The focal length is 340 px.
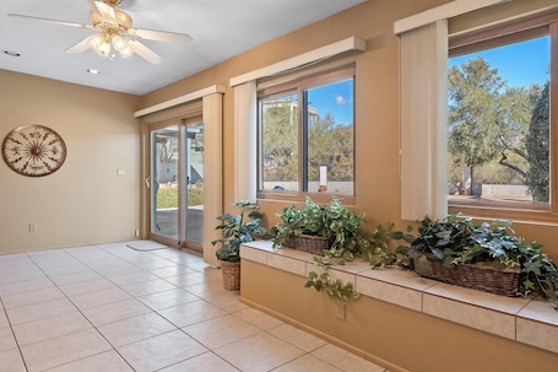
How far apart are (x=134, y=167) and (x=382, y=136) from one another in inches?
205

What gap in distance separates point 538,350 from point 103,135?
256 inches

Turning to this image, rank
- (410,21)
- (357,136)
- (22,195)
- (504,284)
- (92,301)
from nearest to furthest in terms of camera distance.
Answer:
(504,284) < (410,21) < (357,136) < (92,301) < (22,195)

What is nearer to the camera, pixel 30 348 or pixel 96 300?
pixel 30 348

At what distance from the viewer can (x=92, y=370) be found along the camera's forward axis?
225 cm

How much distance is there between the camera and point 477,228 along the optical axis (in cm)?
201

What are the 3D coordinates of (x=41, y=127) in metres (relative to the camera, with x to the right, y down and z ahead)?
(-3.71, -0.93, 5.52)

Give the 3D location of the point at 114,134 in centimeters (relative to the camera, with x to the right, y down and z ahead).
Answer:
(-293, -94, 625)

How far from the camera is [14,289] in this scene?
3.81m

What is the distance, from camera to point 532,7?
6.30 feet

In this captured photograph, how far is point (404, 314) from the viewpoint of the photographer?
204 centimetres

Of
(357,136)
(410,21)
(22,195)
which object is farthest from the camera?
(22,195)

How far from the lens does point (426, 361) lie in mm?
1954

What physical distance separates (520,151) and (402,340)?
56.4 inches

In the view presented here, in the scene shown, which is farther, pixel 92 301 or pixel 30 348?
pixel 92 301

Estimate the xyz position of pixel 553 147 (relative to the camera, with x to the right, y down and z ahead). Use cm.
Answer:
(167, -23, 194)

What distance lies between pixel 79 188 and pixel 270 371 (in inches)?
200

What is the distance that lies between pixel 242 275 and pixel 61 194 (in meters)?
4.05

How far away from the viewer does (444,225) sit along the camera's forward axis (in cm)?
214

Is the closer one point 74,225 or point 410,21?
point 410,21

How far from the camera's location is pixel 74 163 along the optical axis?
5819 millimetres

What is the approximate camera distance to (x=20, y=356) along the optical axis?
95.7 inches

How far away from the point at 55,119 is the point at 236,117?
3424 mm
